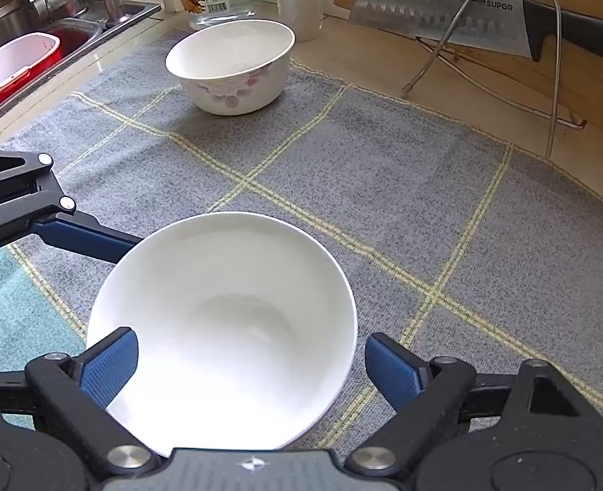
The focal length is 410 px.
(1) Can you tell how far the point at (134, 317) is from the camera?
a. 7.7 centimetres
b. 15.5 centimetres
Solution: b
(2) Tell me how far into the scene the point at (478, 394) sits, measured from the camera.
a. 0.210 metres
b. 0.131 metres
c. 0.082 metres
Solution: c
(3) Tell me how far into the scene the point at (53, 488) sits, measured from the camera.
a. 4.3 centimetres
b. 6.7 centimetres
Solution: a
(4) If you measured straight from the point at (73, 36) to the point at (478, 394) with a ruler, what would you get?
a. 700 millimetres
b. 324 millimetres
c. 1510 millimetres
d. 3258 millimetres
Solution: a
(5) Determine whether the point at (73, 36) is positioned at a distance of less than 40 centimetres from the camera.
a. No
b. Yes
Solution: a
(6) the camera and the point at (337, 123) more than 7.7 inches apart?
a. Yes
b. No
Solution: a
